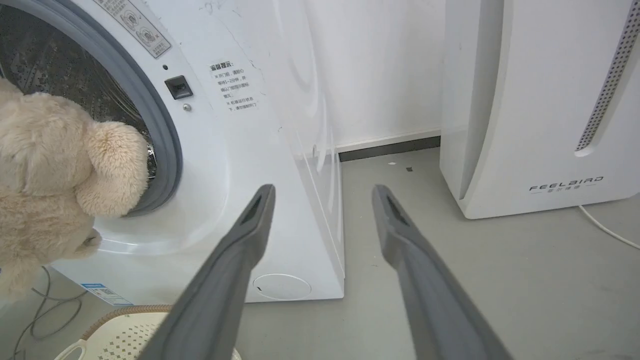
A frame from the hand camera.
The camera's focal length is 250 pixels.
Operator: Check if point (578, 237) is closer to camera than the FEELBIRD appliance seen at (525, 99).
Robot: no
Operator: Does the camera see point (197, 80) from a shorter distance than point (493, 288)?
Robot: yes
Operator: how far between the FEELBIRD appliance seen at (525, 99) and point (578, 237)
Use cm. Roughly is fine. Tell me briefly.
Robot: Just about 35 centimeters.
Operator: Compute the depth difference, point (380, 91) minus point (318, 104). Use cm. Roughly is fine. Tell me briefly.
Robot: Depth difference is 16 centimeters.
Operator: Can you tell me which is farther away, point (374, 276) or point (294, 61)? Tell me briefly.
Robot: Point (374, 276) is the more distant one.
